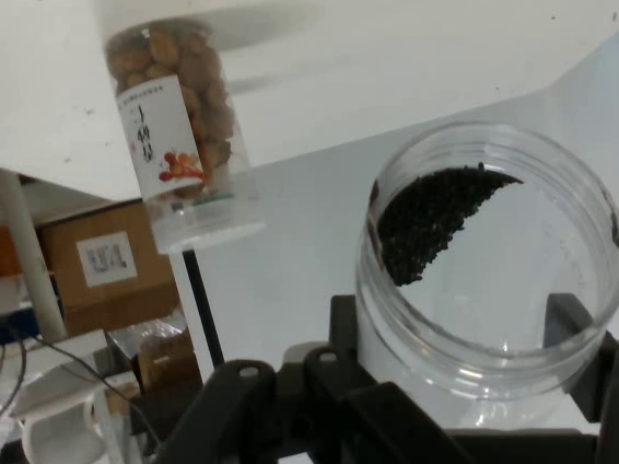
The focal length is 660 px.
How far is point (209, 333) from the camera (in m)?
1.039
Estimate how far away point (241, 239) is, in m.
1.032
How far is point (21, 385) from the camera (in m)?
0.943
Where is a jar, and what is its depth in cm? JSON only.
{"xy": [164, 62], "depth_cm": 36.0}
